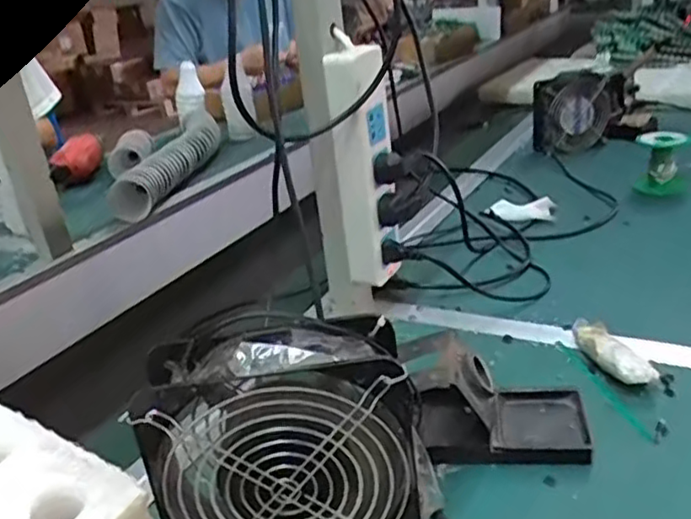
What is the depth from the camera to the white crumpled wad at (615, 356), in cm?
56.3
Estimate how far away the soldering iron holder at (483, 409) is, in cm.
49.1
